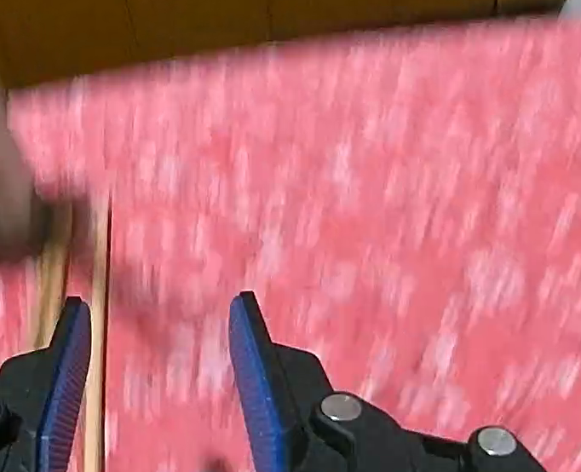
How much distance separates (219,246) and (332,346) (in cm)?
8.1

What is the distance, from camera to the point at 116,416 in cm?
20.7

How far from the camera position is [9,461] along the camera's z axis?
6.6 cm

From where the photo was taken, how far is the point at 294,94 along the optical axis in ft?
1.180

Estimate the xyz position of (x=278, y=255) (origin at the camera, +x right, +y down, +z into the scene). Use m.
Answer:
(-0.006, 0.010, 0.266)

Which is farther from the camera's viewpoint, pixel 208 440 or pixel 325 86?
pixel 325 86

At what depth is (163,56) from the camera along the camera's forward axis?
1404 millimetres

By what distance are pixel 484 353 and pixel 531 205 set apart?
0.337 ft

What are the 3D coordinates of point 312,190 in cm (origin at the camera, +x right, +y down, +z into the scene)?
(1.2, -2.5, 29.7)

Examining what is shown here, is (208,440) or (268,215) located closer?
(208,440)

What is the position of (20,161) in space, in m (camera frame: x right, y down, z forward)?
(-0.145, -0.039, 0.254)

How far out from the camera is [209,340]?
23.4 centimetres

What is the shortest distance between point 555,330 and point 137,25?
4.444 feet

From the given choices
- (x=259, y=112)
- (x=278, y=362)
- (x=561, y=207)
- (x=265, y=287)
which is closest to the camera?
(x=278, y=362)

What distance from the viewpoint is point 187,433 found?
8.02 inches

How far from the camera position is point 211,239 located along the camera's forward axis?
0.901 ft

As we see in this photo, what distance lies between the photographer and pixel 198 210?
28.9cm

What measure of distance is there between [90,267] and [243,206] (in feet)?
0.293

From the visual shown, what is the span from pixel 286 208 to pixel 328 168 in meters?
0.040

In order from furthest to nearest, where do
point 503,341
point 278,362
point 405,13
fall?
1. point 405,13
2. point 503,341
3. point 278,362

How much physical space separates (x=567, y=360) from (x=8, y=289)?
0.283 meters

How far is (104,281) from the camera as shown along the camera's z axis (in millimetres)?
254

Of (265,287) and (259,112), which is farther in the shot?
(259,112)
